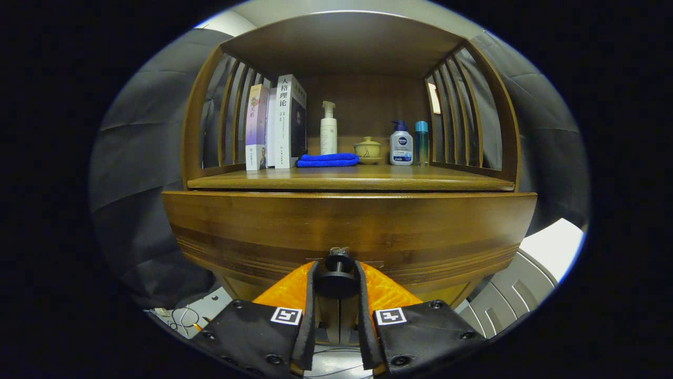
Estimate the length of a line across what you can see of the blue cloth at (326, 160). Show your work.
Actual size: about 13.1 cm
Edges: (298, 161), (358, 159)
Size in the image = sqrt((358 - 298)^2 + (161 - 159)^2) = 60 px
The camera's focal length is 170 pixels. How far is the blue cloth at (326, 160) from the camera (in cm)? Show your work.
Depth = focal length * actual size / size in the image = 170 * 13.1 / 60 = 37.1 cm
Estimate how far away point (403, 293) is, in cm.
8.5
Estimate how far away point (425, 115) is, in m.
0.448
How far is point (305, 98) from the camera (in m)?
0.433
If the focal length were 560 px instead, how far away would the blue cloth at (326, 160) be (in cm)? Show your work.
Depth = focal length * actual size / size in the image = 560 * 13.1 / 60 = 122.3 cm
